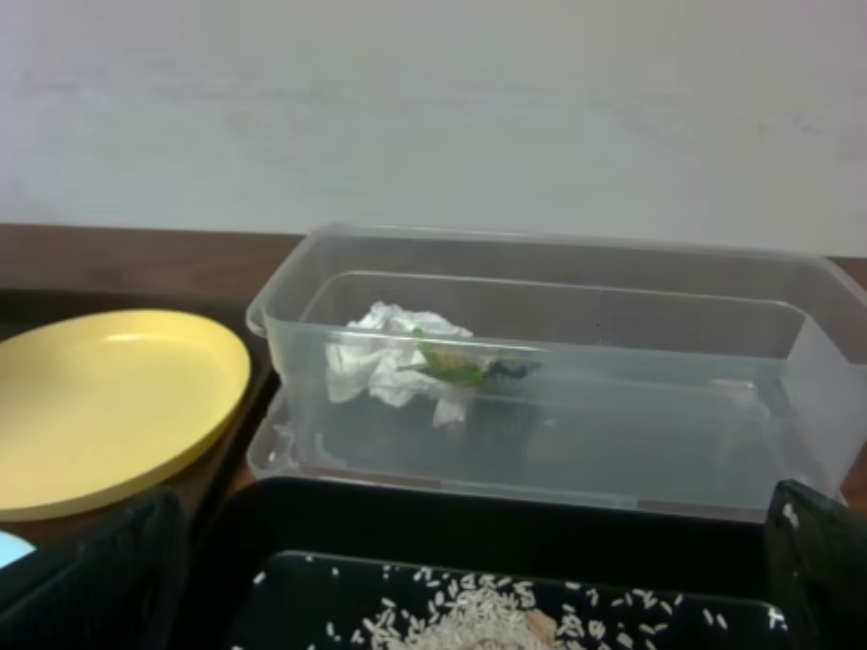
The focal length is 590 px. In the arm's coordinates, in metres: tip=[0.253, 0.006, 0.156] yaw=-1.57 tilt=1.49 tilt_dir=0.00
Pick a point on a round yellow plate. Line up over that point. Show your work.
Round yellow plate: at (91, 405)
Going straight down, the gripper lands: below the image
Gap right in the image ≈ -0.234 m
Gap up in the image ≈ 0.224 m
Image right, in the arm's axes = (cos(yaw), sin(yaw)) = (cos(-1.57), sin(-1.57)) = (0.001, -1.000)
Image up, in the arm's axes = (-sin(yaw), cos(yaw)) = (1.000, 0.001)
Move = gap right × image right + gap up × image up = -0.234 × (0.001, -1.000) + 0.224 × (1.000, 0.001) = (0.224, 0.234) m
Goal = tip + move = (0.253, 0.006) + (0.224, 0.234) = (0.477, 0.240) m
Distance to move = √(0.224² + 0.234²) = 0.324 m
Already lined up (within 0.02 m)? 0.324 ≥ 0.02, so no
